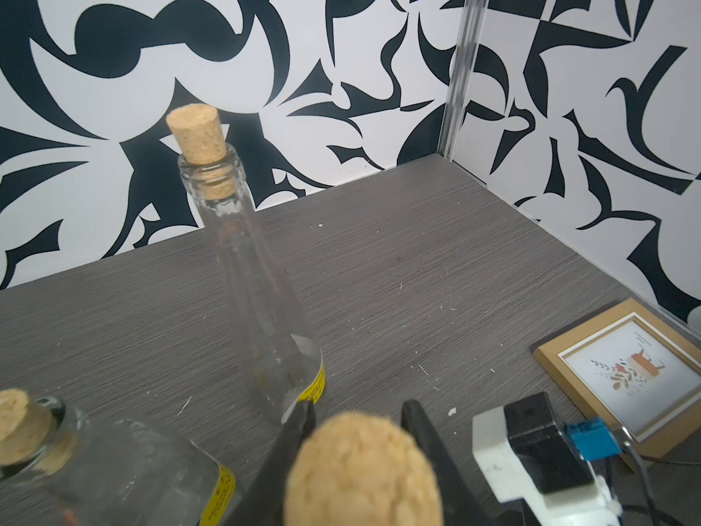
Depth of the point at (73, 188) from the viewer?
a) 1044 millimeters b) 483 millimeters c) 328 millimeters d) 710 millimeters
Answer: b
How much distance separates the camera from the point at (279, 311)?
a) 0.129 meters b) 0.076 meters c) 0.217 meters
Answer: c
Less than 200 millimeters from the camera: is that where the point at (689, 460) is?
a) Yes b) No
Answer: b
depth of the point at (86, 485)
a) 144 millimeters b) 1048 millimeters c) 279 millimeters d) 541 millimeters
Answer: a
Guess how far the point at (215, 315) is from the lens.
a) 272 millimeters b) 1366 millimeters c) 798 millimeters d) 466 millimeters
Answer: d
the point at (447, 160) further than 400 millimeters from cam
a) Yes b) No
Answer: a
